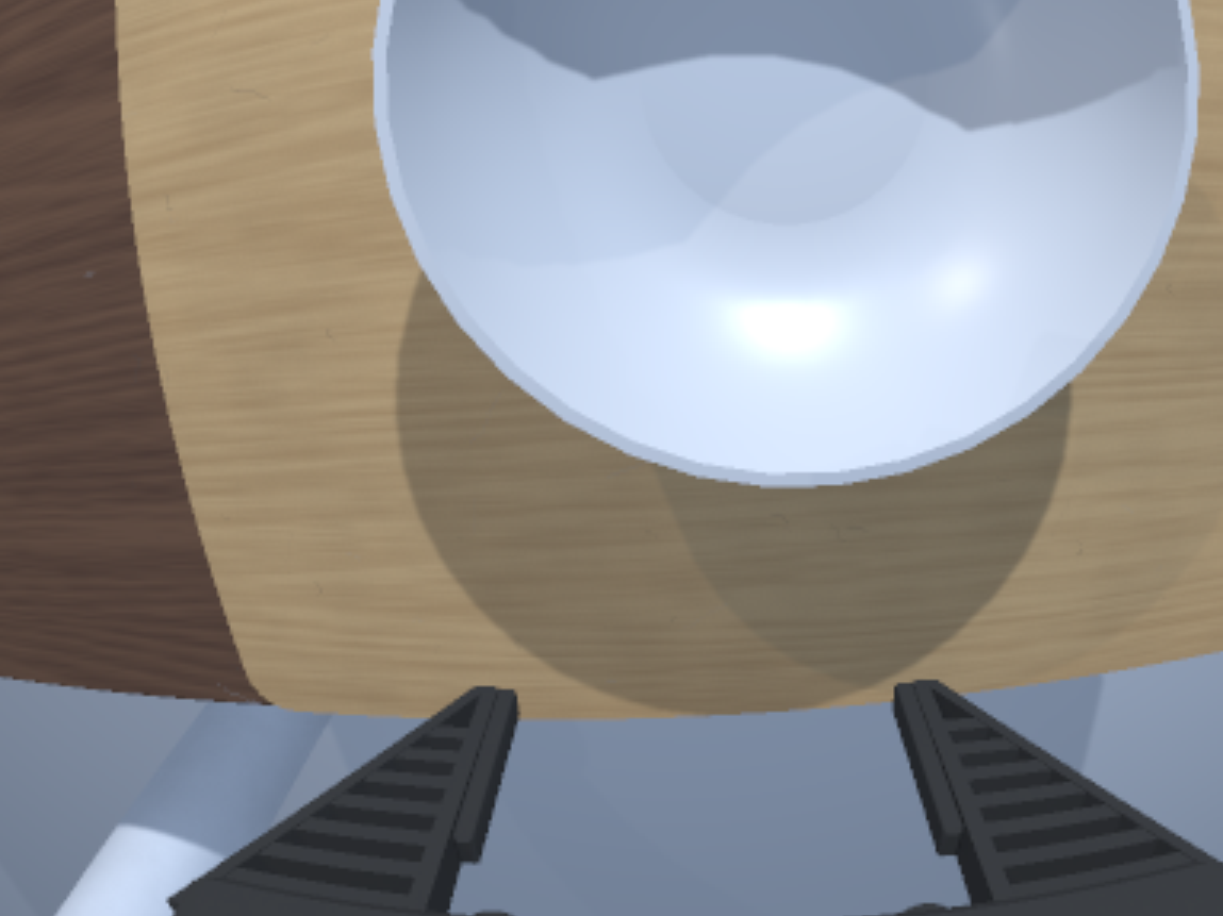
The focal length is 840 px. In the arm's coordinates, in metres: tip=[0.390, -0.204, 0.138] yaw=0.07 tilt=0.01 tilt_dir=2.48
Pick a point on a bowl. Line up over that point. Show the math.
Bowl: pixel (787, 81)
Going straight down, the gripper lands at: (703, 427)
Gap right in the image: about 0.021 m
Gap up in the image: about 0.087 m
Image right, in the arm's axes = (cos(yaw), sin(yaw)) = (cos(0.07), sin(0.07)) = (0.998, 0.070)
Image up, in the arm's axes = (-sin(yaw), cos(yaw)) = (-0.070, 0.998)
Move = gap right * image right + gap up * image up = 0.021 * (0.998, 0.070) + 0.087 * (-0.070, 0.998) = (0.015, 0.088) m
New position = tip + move = (0.390, -0.204) + (0.015, 0.088) = (0.405, -0.116) m
Distance to move = sqrt(0.015^2 + 0.088^2) = 0.089 m
Lined up before the move (within 0.02 m)? 0.089 >= 0.02, so no
